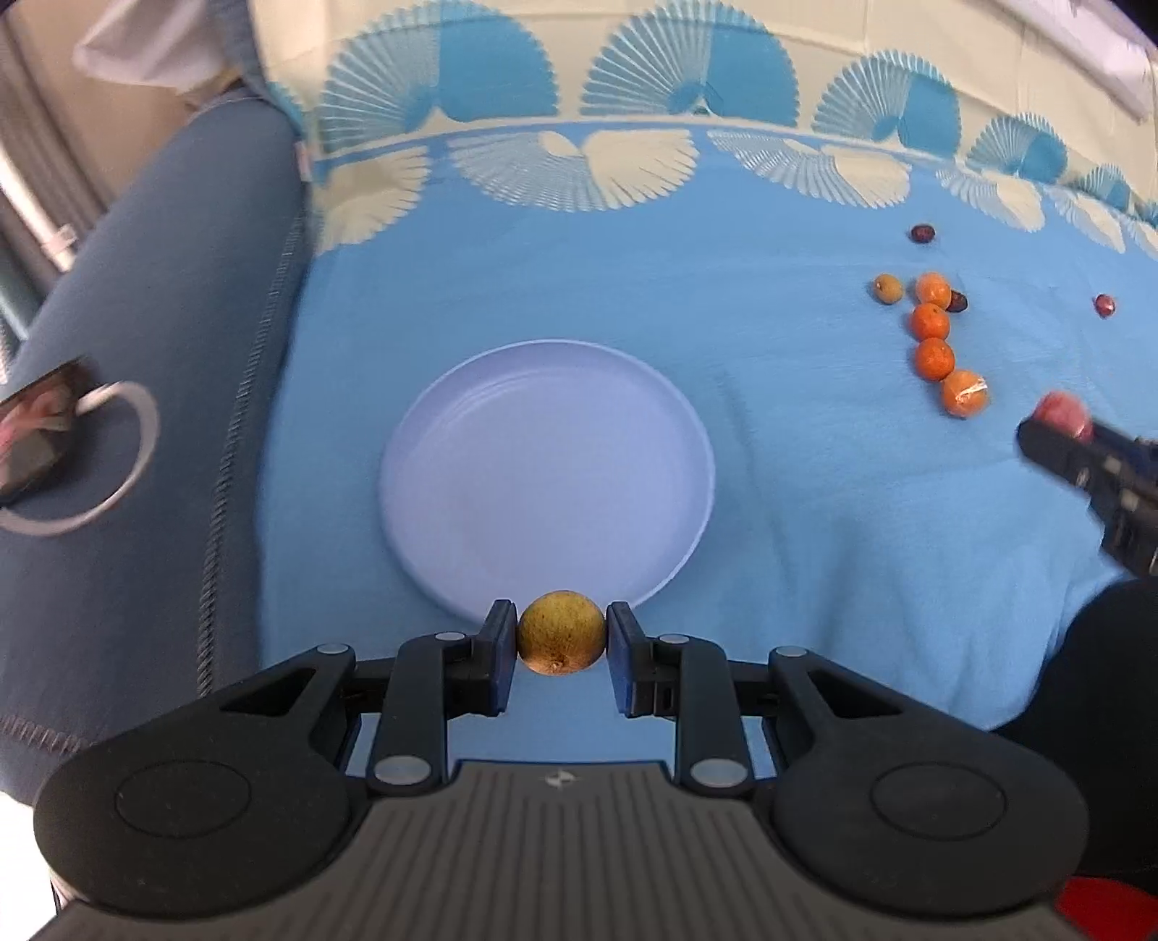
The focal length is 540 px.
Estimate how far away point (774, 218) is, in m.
0.468
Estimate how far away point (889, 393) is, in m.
0.367
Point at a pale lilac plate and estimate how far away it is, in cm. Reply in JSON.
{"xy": [547, 471], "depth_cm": 34.5}
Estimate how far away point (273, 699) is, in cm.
8.0
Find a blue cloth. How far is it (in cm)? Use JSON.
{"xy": [797, 507], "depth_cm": 32.8}
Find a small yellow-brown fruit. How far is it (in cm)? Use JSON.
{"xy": [561, 632], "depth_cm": 13.1}
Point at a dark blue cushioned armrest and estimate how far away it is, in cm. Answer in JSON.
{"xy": [167, 363], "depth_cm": 26.6}
